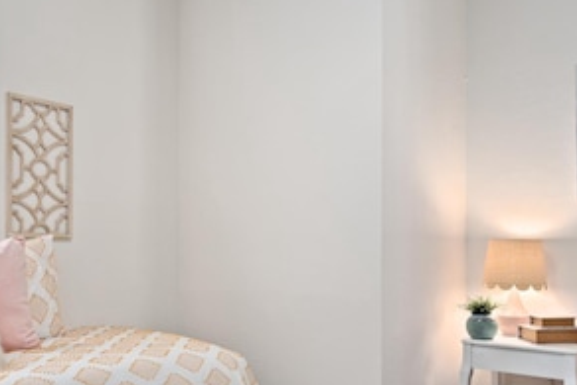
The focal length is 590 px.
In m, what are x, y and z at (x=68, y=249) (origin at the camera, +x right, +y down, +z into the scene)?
(-1.08, 0.29, 2.80)

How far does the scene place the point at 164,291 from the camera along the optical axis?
3215 mm

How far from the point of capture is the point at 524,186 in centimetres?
306

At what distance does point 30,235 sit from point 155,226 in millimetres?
723

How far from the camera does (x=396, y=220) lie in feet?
8.56

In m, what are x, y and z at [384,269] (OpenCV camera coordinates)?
(0.40, 0.34, 2.50)

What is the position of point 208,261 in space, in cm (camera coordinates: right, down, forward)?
(-44, 38, 314)

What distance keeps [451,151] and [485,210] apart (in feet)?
1.21

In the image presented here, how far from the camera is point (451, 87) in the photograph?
10.4 feet

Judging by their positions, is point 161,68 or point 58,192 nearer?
point 58,192

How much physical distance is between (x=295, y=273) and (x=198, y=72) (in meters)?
1.28

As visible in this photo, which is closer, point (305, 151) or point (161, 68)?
point (305, 151)

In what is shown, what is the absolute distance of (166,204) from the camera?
3.28 m

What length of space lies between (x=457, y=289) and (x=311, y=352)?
36.3 inches

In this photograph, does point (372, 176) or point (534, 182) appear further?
point (534, 182)

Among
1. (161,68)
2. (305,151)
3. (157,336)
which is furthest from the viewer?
(161,68)

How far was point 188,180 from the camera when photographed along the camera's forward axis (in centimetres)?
328

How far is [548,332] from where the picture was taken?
2.60 meters

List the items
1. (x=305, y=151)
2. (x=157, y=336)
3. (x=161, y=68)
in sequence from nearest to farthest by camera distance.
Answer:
1. (x=157, y=336)
2. (x=305, y=151)
3. (x=161, y=68)

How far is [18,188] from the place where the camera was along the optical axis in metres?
2.64

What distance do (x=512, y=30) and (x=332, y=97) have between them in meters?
1.13

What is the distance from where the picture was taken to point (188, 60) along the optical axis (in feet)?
11.1

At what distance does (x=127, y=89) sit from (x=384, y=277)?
1.67m
